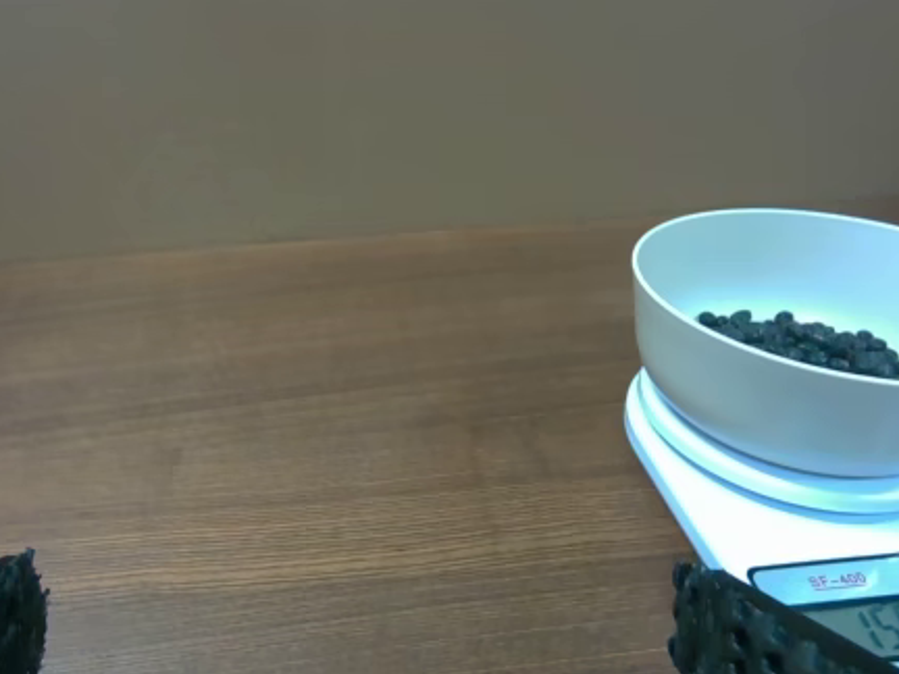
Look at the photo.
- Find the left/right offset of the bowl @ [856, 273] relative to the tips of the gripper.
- Right 25.0 cm
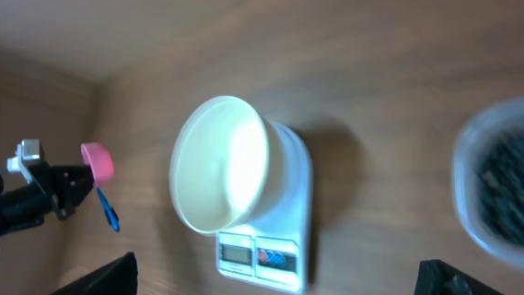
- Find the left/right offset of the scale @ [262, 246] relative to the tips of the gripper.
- Left 2.6 cm
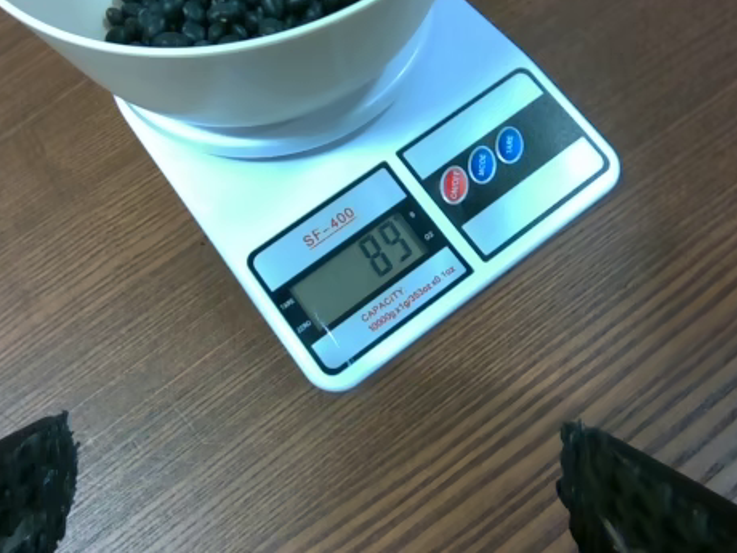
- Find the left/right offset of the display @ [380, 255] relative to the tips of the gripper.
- Right 1.9 cm
